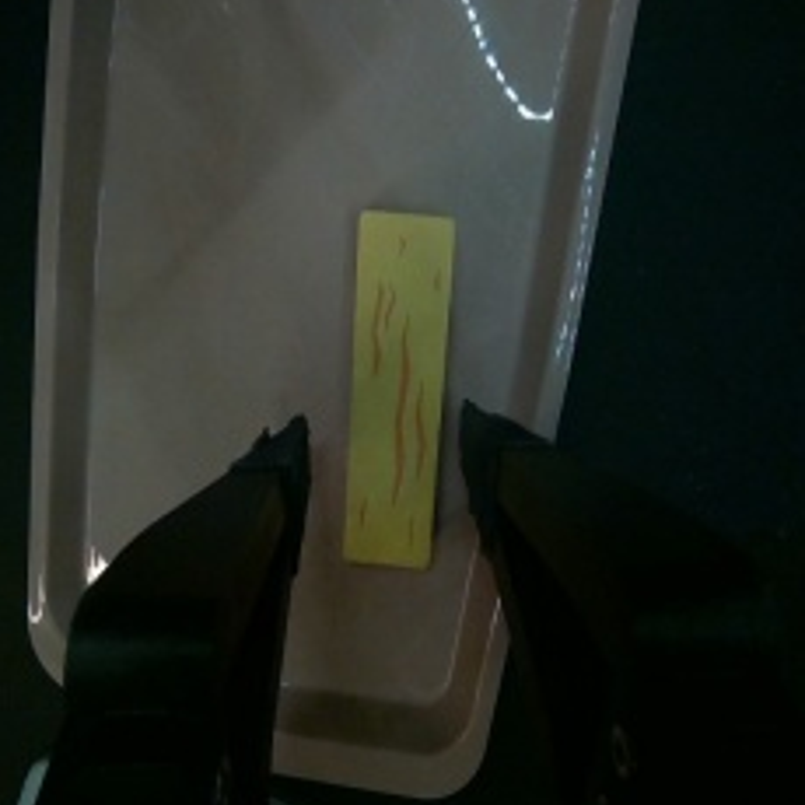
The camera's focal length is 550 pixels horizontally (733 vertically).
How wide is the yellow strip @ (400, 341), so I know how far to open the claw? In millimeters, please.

around 26 mm

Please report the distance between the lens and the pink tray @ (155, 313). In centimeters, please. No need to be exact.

around 16 cm

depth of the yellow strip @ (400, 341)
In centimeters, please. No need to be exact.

around 15 cm

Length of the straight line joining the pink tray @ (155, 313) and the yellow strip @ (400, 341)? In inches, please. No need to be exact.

around 3 in

